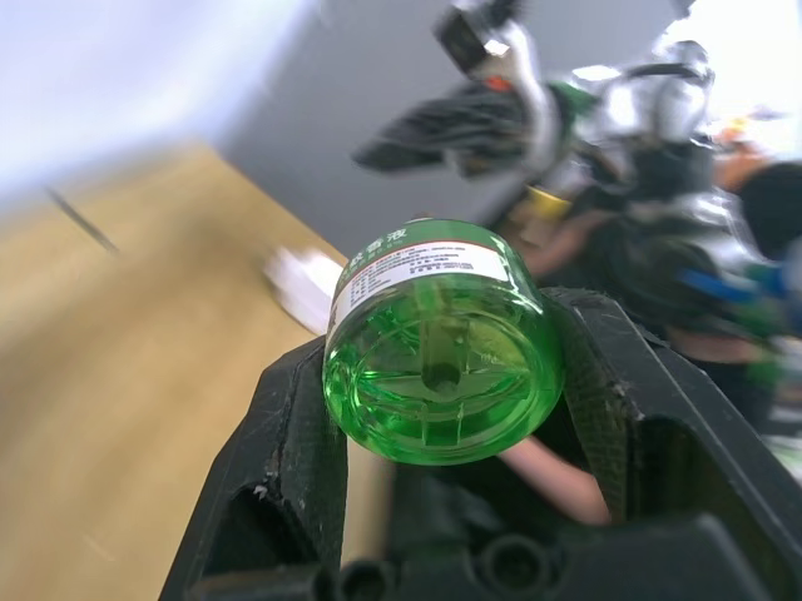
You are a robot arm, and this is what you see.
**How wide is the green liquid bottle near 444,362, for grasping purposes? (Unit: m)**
0.040 meters.

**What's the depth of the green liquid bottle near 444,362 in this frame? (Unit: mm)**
86 millimeters.

